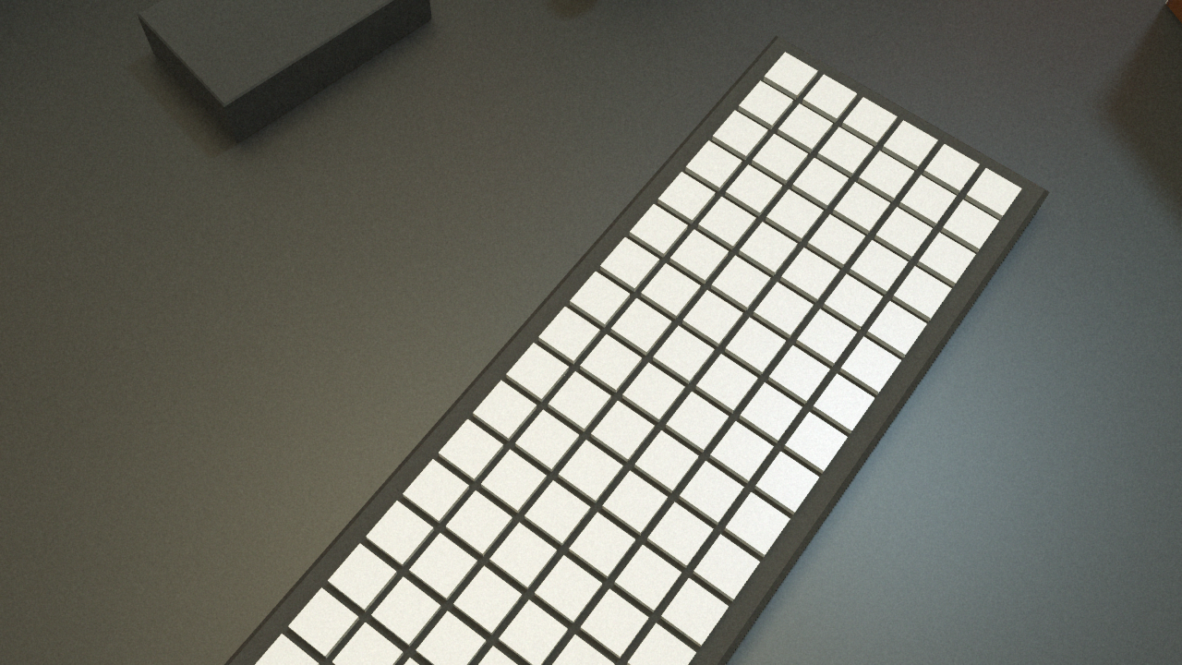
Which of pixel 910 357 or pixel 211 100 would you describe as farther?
pixel 211 100

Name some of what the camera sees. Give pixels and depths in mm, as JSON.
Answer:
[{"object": "keyboard", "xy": [675, 397], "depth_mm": 451}]

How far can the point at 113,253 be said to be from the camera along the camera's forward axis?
0.490 m

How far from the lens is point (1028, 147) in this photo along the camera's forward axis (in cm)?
52.7

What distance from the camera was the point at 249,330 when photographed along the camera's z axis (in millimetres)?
477

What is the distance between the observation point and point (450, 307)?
484mm

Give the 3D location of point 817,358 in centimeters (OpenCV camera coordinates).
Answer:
(8.3, 1.0, 46.3)

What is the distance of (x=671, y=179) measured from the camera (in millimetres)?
497

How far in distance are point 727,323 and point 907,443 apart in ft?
0.261

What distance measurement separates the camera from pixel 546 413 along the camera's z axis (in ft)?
1.465

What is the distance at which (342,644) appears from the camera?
0.410m

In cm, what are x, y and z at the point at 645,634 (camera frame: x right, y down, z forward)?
(1.8, 9.9, 41.5)

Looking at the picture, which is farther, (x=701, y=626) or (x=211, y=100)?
(x=211, y=100)

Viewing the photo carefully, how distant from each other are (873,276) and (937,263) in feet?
0.086

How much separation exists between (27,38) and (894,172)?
14.48 inches

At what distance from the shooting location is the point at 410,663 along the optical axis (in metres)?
0.405

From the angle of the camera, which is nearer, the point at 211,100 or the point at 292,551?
the point at 292,551

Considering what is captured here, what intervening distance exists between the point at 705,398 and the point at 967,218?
0.427 feet
